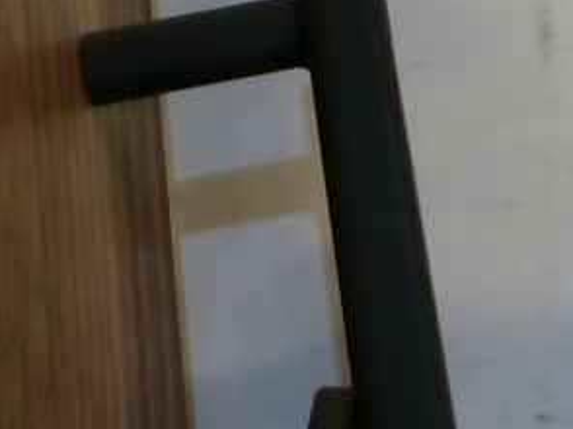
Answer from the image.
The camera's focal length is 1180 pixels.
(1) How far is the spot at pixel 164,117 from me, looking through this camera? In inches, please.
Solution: 11.3 inches
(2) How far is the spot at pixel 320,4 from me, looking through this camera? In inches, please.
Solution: 7.8 inches
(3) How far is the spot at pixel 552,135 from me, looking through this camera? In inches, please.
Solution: 10.4 inches
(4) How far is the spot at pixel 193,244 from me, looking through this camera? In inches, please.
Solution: 10.8 inches
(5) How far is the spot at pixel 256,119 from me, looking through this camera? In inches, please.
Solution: 11.1 inches
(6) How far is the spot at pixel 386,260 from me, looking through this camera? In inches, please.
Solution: 7.2 inches
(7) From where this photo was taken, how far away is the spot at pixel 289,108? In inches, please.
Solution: 11.0 inches
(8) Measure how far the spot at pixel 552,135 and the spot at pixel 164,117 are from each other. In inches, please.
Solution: 3.6 inches
